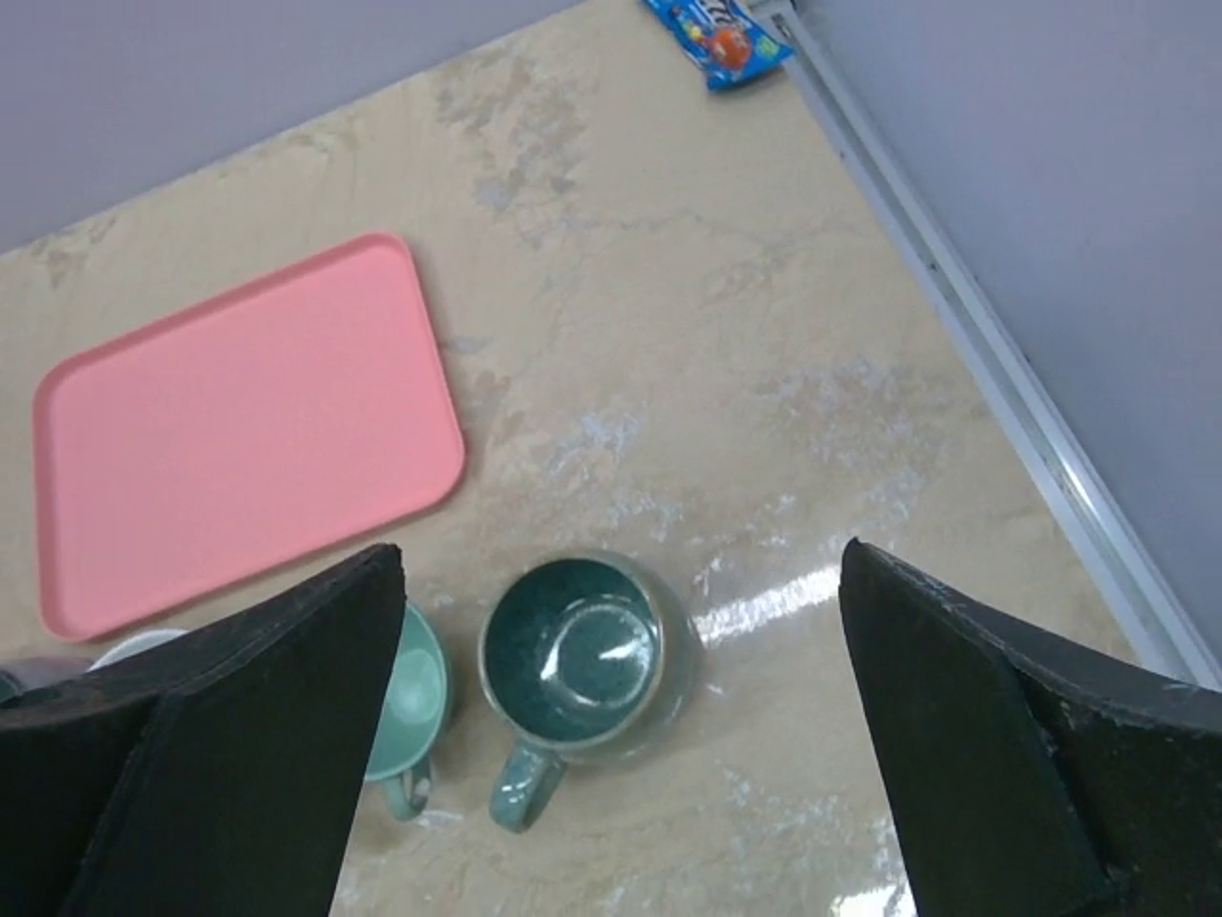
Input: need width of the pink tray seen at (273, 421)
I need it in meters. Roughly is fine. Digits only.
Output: 0.31
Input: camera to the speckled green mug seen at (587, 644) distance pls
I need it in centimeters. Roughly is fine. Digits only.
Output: 41
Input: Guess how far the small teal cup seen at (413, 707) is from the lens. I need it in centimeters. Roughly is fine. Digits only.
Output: 44
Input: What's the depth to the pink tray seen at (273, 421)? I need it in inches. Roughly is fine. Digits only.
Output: 20
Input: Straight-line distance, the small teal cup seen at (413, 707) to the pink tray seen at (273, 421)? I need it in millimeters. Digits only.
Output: 225
